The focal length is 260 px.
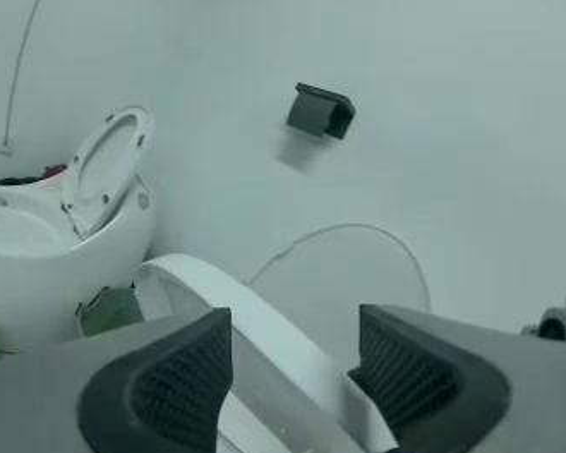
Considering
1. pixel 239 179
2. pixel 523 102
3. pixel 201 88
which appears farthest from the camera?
pixel 201 88

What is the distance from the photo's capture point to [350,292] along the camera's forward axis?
460 millimetres

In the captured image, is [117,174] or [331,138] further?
[331,138]

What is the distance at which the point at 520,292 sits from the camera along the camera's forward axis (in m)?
0.524

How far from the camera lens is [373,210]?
709mm

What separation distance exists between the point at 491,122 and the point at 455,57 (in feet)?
0.775

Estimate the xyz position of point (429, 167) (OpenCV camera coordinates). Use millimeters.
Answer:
(404, -152, 633)

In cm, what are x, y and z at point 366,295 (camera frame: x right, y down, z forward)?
(14.4, 12.5, 44.5)

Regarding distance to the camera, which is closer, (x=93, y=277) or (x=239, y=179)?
(x=93, y=277)

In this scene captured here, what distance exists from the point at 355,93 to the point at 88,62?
1.270 metres

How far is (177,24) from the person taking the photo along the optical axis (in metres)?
1.140

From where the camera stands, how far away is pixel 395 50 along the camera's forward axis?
66.3 centimetres

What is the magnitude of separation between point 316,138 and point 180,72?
0.880 meters

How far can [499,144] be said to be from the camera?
21.27 inches

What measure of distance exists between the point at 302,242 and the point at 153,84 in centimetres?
137.0

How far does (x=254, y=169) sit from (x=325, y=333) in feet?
2.010

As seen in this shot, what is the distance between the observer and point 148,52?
1.124 m

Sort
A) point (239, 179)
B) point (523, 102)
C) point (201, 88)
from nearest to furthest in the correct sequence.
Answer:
point (523, 102) < point (239, 179) < point (201, 88)

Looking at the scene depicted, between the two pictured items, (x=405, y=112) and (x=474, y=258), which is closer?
(x=474, y=258)

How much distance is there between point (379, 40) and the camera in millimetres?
684

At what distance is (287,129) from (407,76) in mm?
434

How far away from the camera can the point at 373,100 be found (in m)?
0.704

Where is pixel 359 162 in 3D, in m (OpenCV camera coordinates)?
(0.228, -0.188, 0.728)
